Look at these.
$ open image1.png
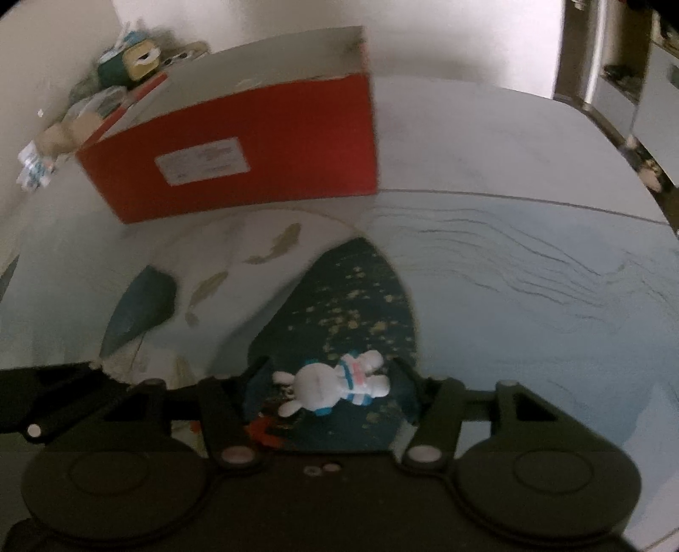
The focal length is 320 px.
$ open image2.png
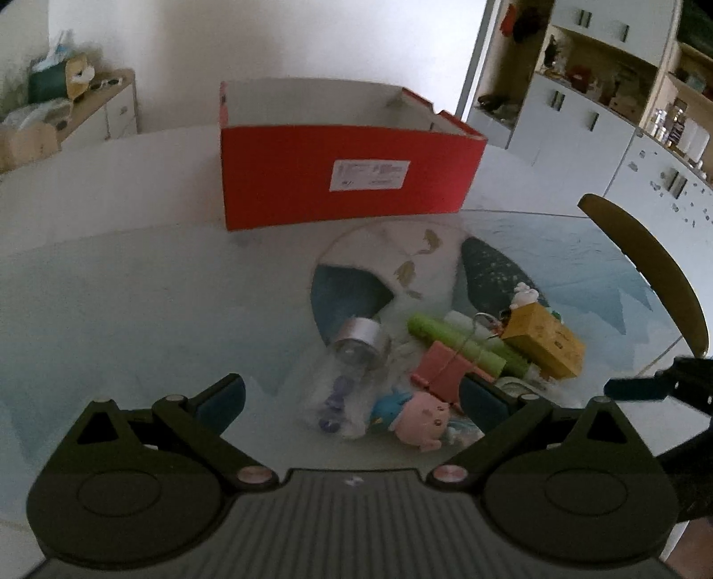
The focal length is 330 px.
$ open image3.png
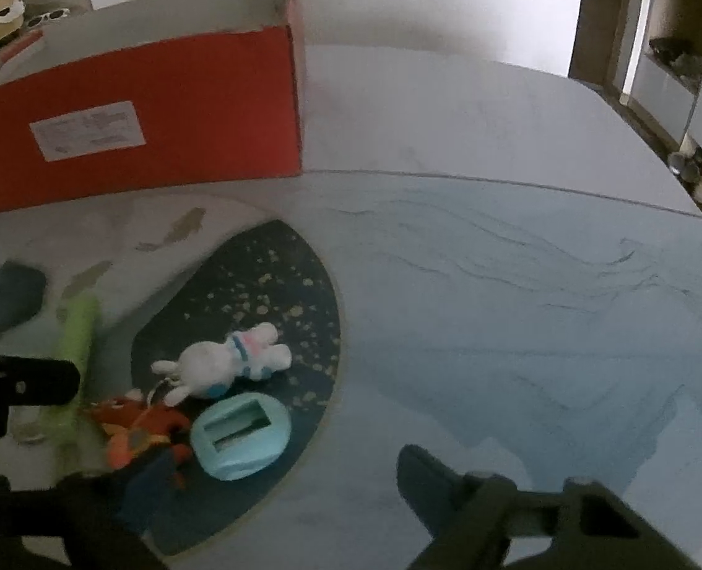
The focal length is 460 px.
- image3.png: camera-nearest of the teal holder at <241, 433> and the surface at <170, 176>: The teal holder at <241, 433>
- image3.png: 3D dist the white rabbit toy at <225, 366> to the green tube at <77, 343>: 8 cm
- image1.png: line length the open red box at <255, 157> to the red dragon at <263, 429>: 18 cm
